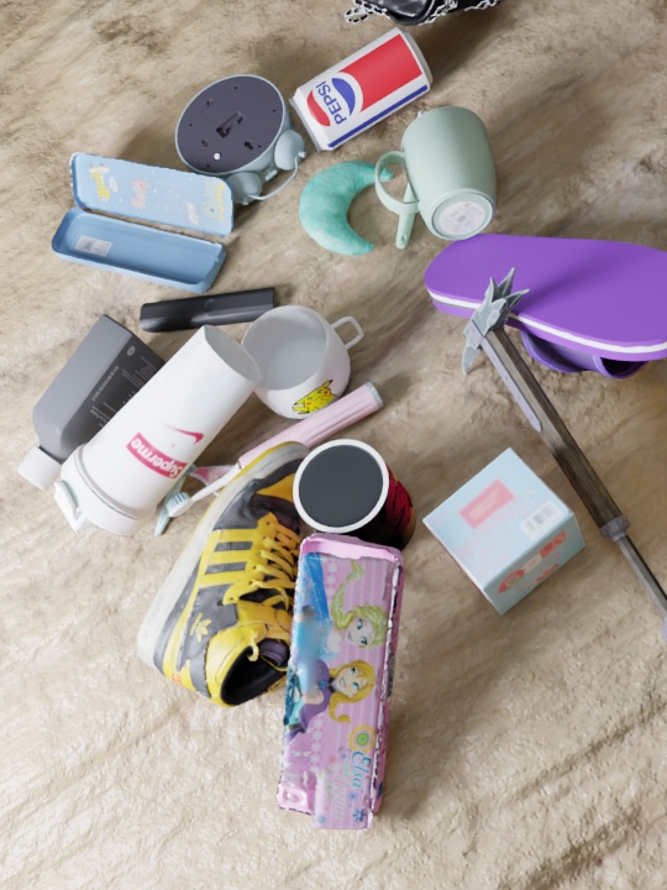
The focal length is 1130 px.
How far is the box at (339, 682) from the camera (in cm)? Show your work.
Edge pixels: (354, 537), (324, 828)
Physical span across the view ≈ 22.9 cm
Span in pixels = √((354 − 324)² + (828 − 537)²) = 293 px
Depth = focal length × physical span / span in pixels = 1130 × 22.9 / 293 = 88.3 cm
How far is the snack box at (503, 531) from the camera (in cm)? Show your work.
Edge pixels: (465, 482), (546, 579)
Physical span across the view ≈ 10.2 cm
Span in pixels = √((546 − 465)² + (579 − 482)²) = 126 px
Depth = focal length × physical span / span in pixels = 1130 × 10.2 / 126 = 91.5 cm
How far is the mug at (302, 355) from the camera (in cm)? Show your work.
Edge pixels: (241, 340), (363, 339)
Physical span across the view ≈ 11.3 cm
Span in pixels = √((363 − 241)² + (340 − 339)²) = 122 px
Depth = focal length × physical span / span in pixels = 1130 × 11.3 / 122 = 104.7 cm
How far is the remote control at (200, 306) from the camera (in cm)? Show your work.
Edge pixels: (139, 319), (277, 302)
Physical span across the view ≈ 14.0 cm
Span in pixels = √((277 − 139)² + (319 − 302)²) = 139 px
Depth = focal length × physical span / span in pixels = 1130 × 14.0 / 139 = 113.8 cm
